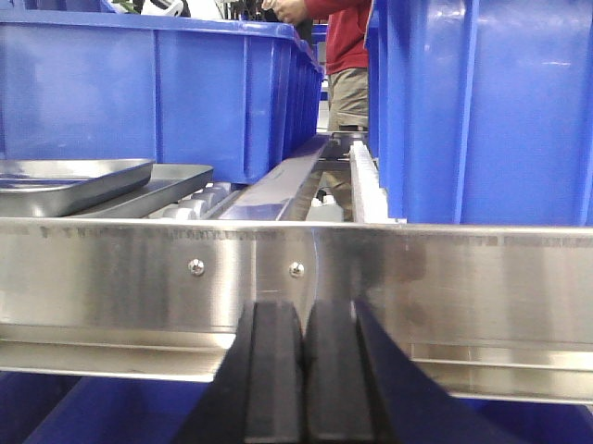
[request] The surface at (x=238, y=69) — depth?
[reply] 19.3 inches
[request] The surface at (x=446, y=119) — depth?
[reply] 10.3 inches
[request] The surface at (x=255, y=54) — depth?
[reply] 19.2 inches
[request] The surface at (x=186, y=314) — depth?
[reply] 10.4 inches
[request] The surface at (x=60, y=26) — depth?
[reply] 19.2 inches
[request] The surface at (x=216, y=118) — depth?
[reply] 19.8 inches
